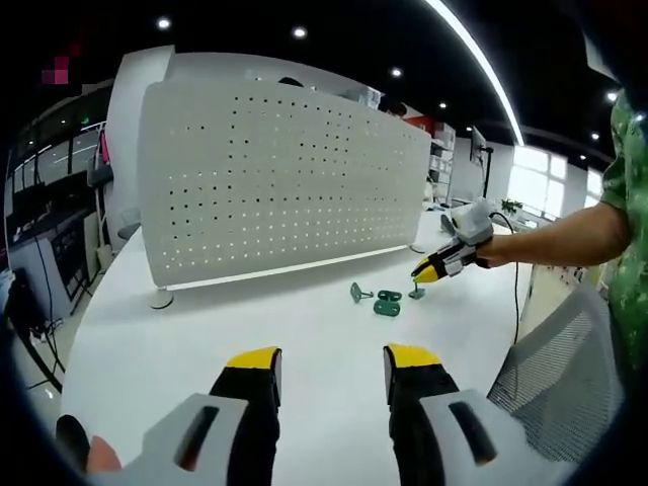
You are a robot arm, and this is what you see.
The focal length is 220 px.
> Compare the depth of the spot at x=180, y=343 and the spot at x=432, y=317; which is closer to the camera? Answer in JSON.
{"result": "spot at x=180, y=343"}
> Verify: the spot at x=300, y=395 has smaller depth from the camera than the spot at x=232, y=189. Answer in JSON.
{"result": true}
> How far into the scene is the spot at x=191, y=263, counting from the camera, in millimetres? Answer in JSON.
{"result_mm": 328}
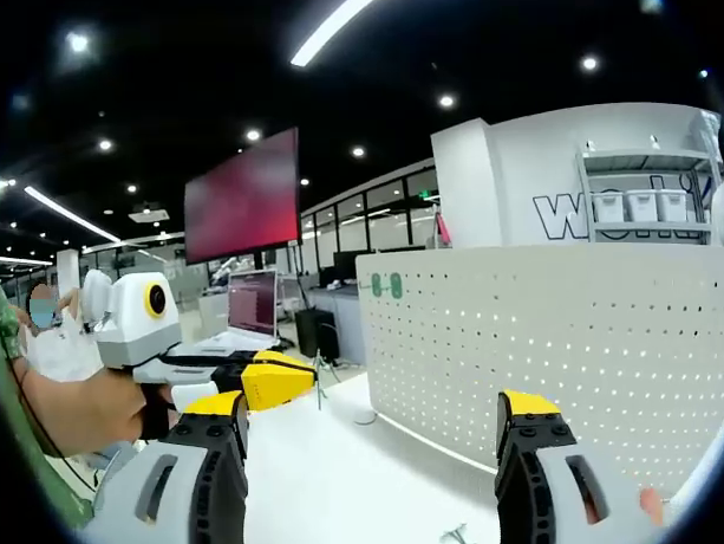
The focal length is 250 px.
> Compare the depth of the spot at x=402, y=179 and the spot at x=320, y=77; which is closer to the camera? Answer in JSON.
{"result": "spot at x=320, y=77"}
> Verify: the spot at x=288, y=322 has smaller depth from the camera than the spot at x=326, y=230. Answer in JSON.
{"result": true}
> How far into the scene is the spot at x=236, y=213, counting from the camera, in millimetres? Answer in JSON.
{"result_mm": 722}
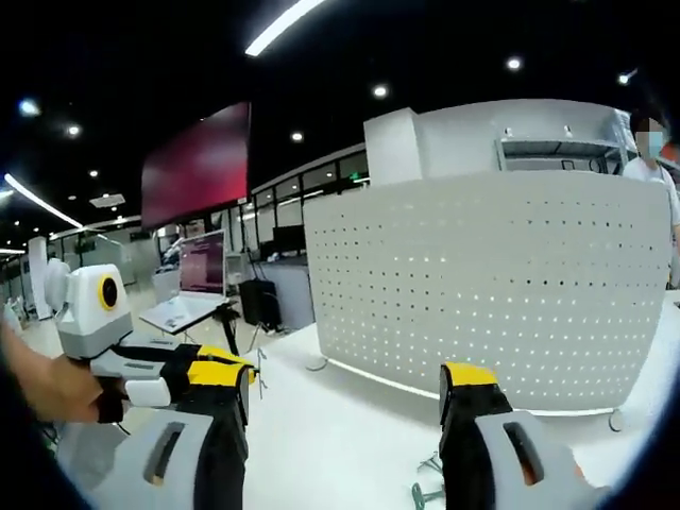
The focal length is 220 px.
> Compare the depth of the spot at x=176, y=353 and the spot at x=522, y=221; which is closer to the camera? Answer in JSON.
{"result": "spot at x=176, y=353"}
> Verify: the spot at x=317, y=417 has smaller depth from the camera than the spot at x=313, y=394. Answer in JSON.
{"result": true}
> How far into the scene is the spot at x=491, y=154, counting from the camera, in millimetres? Answer in JSON.
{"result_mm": 1967}
